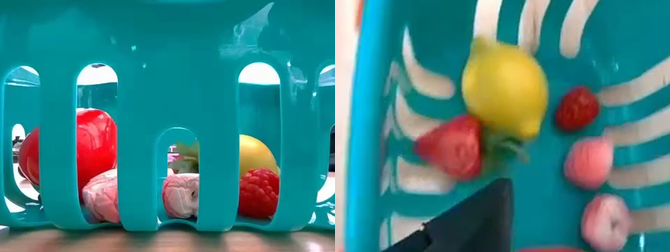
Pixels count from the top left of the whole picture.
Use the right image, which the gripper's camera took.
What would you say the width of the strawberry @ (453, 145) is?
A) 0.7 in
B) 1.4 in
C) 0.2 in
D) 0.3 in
B) 1.4 in
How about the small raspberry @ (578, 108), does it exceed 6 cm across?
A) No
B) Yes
A) No
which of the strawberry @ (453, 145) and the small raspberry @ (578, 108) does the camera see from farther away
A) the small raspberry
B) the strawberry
A) the small raspberry
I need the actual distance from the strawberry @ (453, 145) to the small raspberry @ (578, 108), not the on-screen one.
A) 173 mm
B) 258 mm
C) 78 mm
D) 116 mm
C) 78 mm
